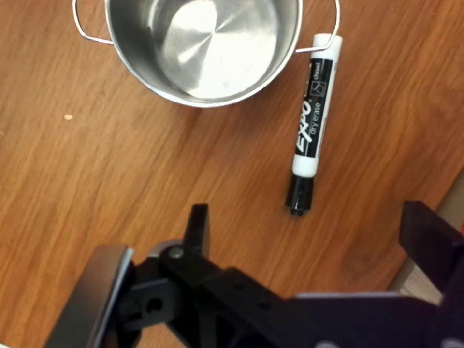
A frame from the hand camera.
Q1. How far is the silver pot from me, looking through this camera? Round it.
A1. Somewhere near 9 in.

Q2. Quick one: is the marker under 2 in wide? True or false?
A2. true

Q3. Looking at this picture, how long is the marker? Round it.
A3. 5 in end to end.

